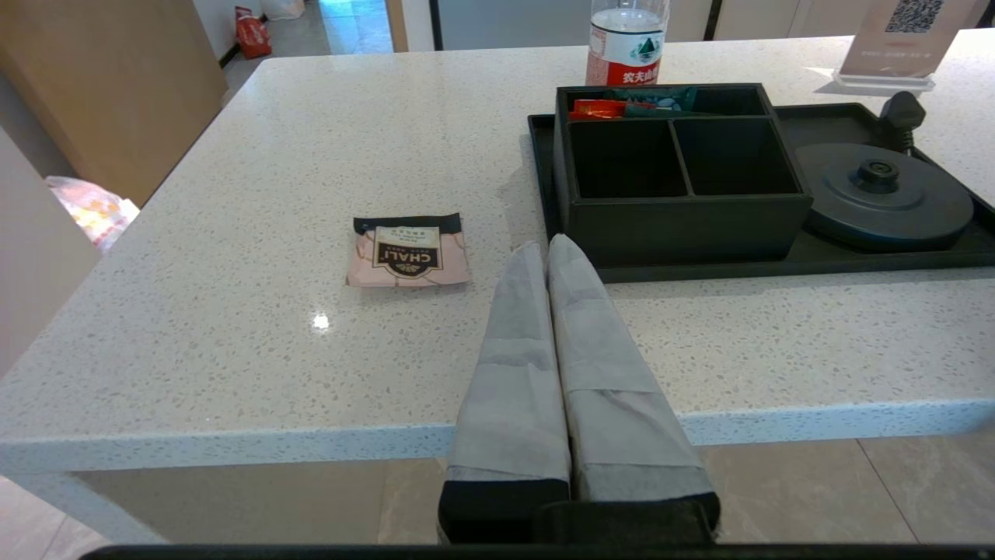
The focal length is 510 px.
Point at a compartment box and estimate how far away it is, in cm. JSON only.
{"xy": [679, 187], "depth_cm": 35.7}
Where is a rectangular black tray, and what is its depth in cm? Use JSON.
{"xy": [813, 123], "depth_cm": 53.3}
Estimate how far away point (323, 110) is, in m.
0.591
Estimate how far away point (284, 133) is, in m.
0.551
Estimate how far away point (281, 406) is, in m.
0.310
